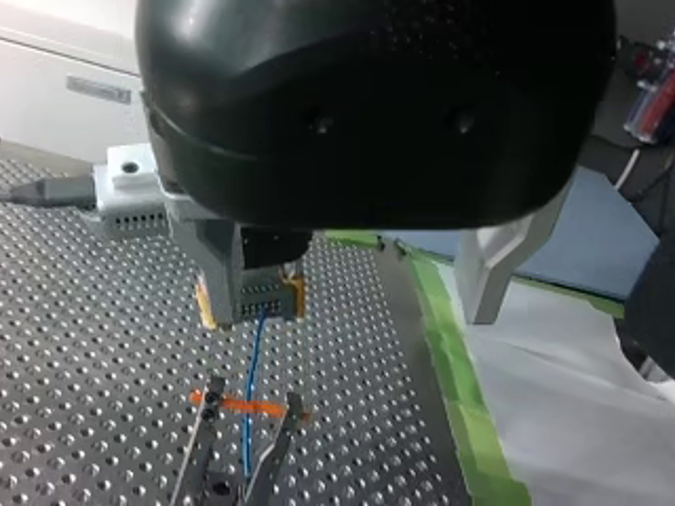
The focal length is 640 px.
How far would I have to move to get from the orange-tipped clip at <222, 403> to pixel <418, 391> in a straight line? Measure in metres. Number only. 0.373
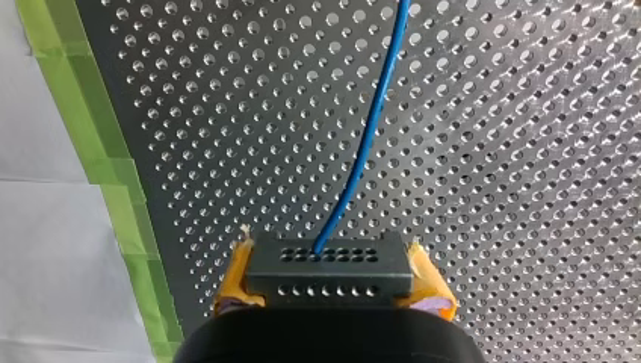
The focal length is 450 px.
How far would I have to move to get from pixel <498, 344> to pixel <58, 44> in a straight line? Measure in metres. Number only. 0.500
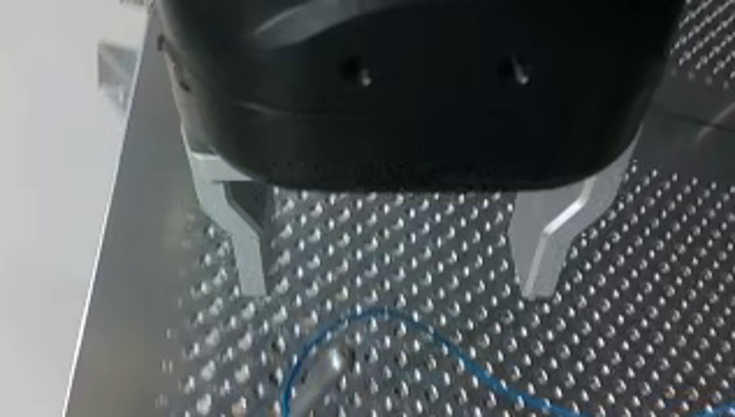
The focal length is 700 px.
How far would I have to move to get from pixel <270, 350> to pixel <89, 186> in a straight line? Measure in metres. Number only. 0.156
